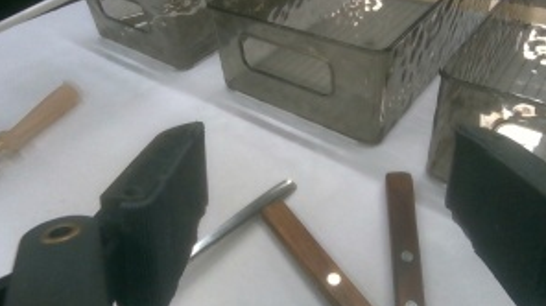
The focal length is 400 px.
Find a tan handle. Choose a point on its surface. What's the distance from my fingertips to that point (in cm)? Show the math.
Where the fingertips would meet: pixel (322, 145), depth ≈ 11.2 cm
Tan handle: pixel (61, 98), depth ≈ 34.0 cm
Forward = object depth - fingertip depth = 34.0 - 11.2 = 22.8 cm
Right of the fingertips ≈ -20.4 cm
Down from the fingertips ≈ -2.6 cm
Straight-line distance = √(forward² + right² + down²) = √(22.8² + (-20.4)² + (-2.6)²) = 30.7 cm
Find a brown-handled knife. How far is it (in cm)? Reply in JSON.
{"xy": [404, 236], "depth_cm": 21.3}
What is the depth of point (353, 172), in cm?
26.6
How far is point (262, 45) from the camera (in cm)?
30.8
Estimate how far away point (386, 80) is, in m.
0.25
